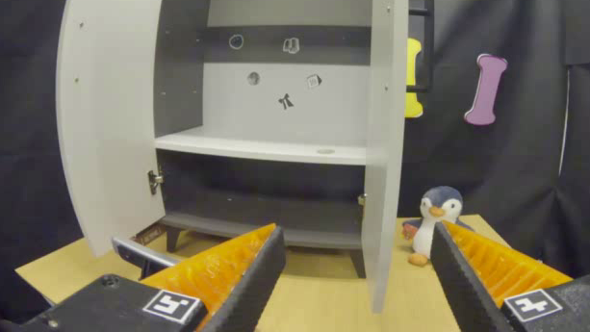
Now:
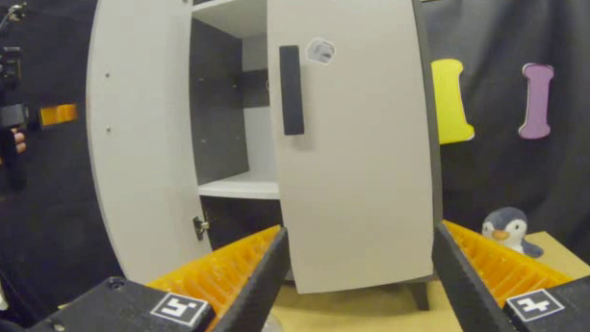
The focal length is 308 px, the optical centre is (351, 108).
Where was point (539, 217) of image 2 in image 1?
[474, 199]
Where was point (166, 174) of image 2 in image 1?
[127, 127]
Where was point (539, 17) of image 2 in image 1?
[503, 12]
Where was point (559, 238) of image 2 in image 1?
[492, 222]
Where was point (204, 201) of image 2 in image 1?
[159, 154]
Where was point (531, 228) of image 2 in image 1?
[466, 209]
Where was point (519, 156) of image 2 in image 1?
[461, 139]
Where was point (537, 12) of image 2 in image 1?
[502, 7]
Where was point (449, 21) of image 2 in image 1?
[417, 3]
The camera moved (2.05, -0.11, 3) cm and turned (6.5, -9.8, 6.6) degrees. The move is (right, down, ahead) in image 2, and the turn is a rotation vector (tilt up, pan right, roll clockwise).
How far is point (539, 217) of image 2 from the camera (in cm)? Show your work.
Match in image 1: (474, 199)
Lens distortion: too large to triangulate
Estimated depth ≈ 94.8 cm
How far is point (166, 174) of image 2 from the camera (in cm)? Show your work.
Match in image 1: (127, 127)
Lens distortion: too large to triangulate
Estimated depth ≈ 50.1 cm
